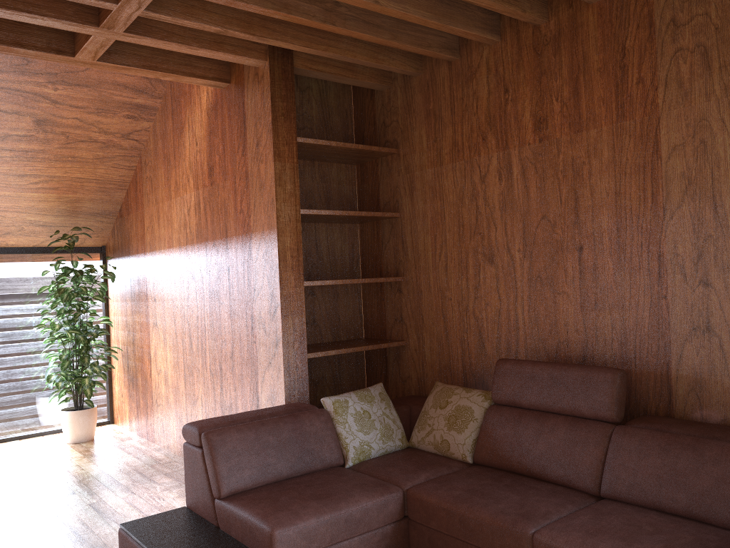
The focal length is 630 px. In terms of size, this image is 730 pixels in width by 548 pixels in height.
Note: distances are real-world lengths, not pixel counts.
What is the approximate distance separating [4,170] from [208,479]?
3037mm

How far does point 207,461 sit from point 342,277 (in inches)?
64.6

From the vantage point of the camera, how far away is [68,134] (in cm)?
434

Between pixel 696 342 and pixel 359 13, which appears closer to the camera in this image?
pixel 696 342

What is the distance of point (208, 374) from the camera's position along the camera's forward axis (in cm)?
394

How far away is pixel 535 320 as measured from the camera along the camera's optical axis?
9.87 ft

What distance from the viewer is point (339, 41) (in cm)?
319

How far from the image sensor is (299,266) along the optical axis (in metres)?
3.29

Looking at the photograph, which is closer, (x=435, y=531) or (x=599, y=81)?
(x=435, y=531)

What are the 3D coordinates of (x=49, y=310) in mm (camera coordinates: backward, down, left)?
(-5286, 271, 2725)

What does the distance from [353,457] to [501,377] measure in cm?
77

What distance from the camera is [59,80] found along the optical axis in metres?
3.94

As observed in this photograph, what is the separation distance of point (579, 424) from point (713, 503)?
0.57 m

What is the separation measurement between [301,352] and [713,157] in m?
2.06

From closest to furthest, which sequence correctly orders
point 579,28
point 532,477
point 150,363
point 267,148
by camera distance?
point 532,477
point 579,28
point 267,148
point 150,363

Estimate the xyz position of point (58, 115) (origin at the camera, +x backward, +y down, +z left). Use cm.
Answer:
(-417, -107, 209)

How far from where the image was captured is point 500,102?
3126 millimetres

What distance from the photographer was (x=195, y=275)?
404 centimetres

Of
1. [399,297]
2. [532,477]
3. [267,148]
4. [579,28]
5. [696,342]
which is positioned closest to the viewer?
[696,342]

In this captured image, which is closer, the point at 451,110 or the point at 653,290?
the point at 653,290

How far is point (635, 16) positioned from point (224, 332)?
266 centimetres

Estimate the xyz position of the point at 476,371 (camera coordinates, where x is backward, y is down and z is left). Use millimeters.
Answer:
(-3317, 492, -531)

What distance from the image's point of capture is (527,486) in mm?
2460
